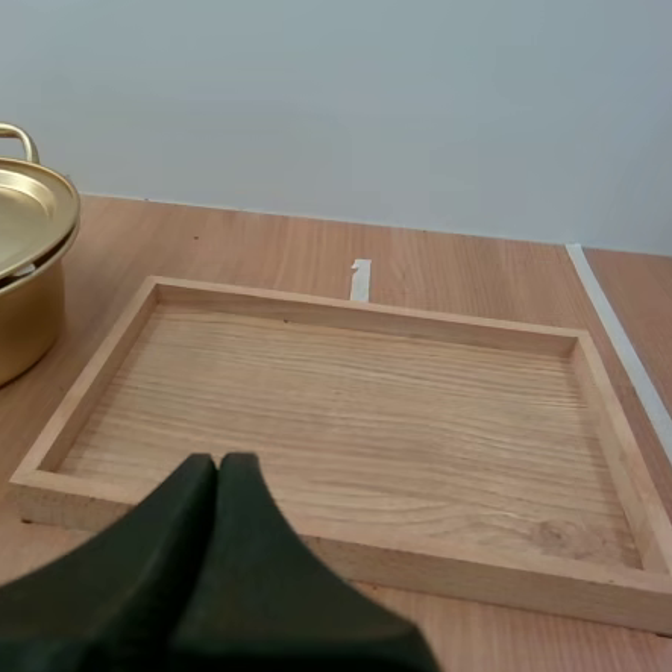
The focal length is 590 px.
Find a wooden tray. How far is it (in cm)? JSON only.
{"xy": [360, 405], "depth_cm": 29.7}
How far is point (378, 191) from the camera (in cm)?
46.2
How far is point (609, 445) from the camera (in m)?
0.27
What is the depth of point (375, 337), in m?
0.34
